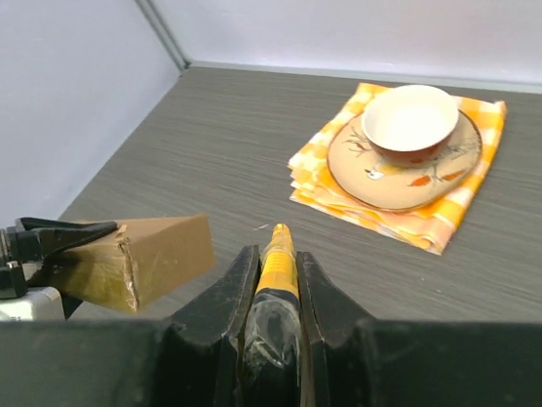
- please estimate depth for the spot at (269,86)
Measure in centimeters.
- 75.5 centimeters
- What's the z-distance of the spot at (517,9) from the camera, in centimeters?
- 48.1 centimeters
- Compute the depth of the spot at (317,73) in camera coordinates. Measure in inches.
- 28.5 inches
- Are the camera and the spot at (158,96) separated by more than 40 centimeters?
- yes
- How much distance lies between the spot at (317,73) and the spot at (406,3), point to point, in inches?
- 8.2 inches
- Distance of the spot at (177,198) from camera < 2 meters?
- yes
